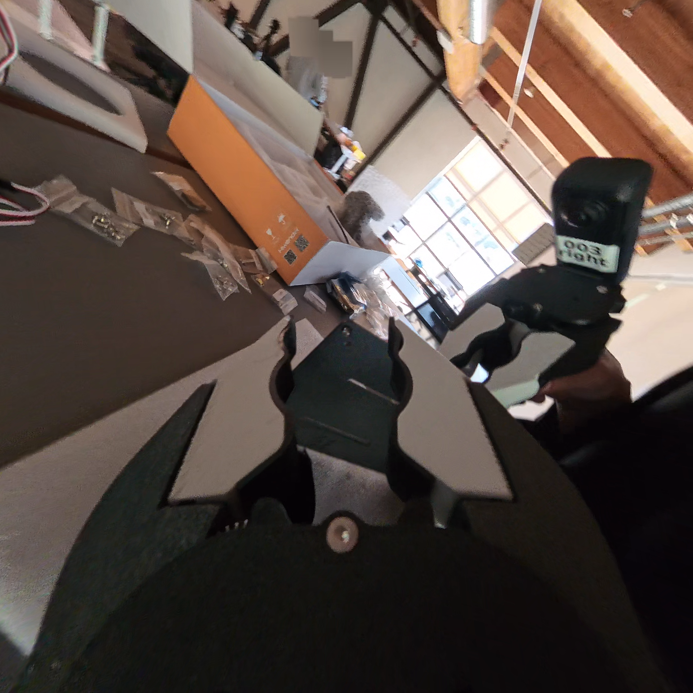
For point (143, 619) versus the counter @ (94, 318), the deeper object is the counter @ (94, 318).
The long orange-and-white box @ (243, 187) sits 386 mm from the camera.
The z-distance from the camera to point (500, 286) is 241 mm.
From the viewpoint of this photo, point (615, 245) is 184 mm away.
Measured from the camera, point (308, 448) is 249 mm away.
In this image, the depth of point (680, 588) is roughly 144 mm.
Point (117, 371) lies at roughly 184 mm from the camera.
